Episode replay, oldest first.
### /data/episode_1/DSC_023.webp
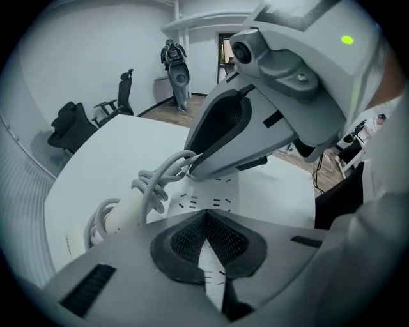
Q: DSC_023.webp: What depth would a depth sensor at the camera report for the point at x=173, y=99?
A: approximately 2437 mm
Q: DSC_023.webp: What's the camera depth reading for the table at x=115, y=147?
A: approximately 223 mm
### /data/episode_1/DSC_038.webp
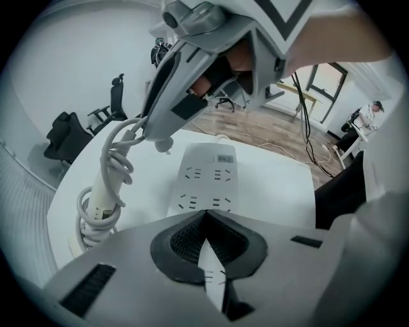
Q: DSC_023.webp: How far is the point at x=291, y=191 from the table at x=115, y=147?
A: approximately 470 mm
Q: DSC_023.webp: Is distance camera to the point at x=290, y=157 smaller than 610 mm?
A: no
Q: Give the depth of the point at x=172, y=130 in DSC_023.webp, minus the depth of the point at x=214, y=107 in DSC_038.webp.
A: -1727 mm
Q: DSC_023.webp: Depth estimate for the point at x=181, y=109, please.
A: approximately 2002 mm
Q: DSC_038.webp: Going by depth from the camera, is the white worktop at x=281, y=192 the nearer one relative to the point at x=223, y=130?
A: yes
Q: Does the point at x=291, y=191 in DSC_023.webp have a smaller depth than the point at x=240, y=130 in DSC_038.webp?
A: yes
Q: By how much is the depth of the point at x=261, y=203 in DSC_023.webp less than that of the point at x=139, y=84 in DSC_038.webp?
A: 1388 mm
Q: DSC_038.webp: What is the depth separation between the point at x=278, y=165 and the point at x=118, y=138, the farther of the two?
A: approximately 73 mm
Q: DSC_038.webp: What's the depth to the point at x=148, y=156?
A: approximately 208 mm
